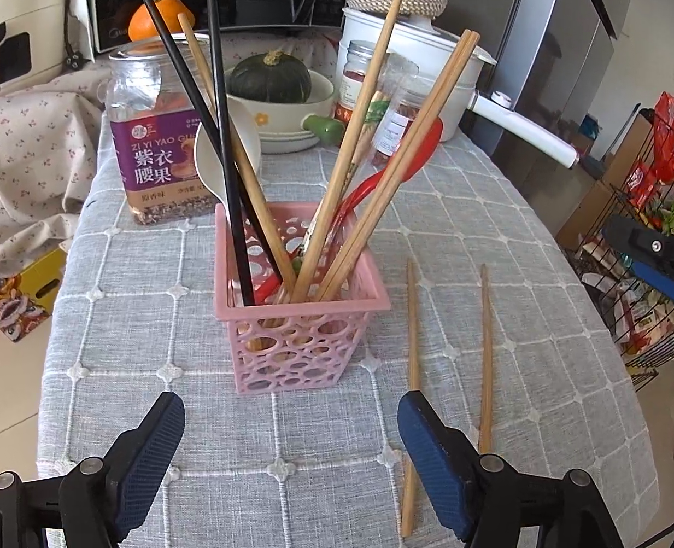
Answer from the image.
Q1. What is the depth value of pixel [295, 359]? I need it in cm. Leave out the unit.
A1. 18.1

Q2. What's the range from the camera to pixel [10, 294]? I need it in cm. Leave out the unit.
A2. 37.5

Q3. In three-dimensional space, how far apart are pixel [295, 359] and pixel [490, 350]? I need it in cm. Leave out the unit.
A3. 18.4

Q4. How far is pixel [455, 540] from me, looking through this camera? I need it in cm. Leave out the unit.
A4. 16.2

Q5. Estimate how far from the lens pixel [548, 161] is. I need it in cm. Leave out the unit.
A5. 102.8

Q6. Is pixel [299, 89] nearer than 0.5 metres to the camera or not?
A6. Yes

